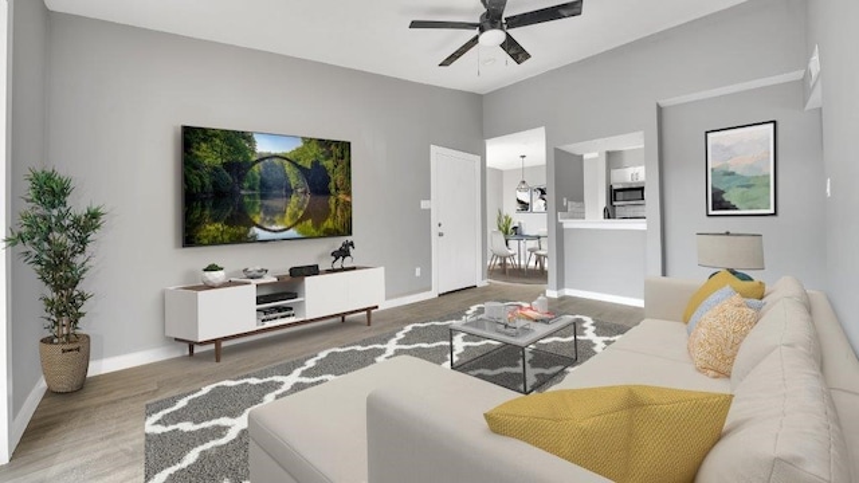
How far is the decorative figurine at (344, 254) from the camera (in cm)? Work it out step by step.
Edges: (353, 241), (331, 267)
True size ≈ 36.1 cm
Size in pixels = √((353 - 331)² + (267 - 241)²) = 34 px
Focal length ≈ 410 px
Depth = focal length × true size / size in pixels = 410 × 36.1 / 34 = 435.3 cm
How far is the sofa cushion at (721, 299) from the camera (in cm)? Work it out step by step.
Edges: (686, 327), (764, 301)
True size ≈ 41.1 cm
Size in pixels = √((764 - 686)² + (327 - 301)²) = 82 px
Depth = focal length × true size / size in pixels = 410 × 41.1 / 82 = 205.5 cm
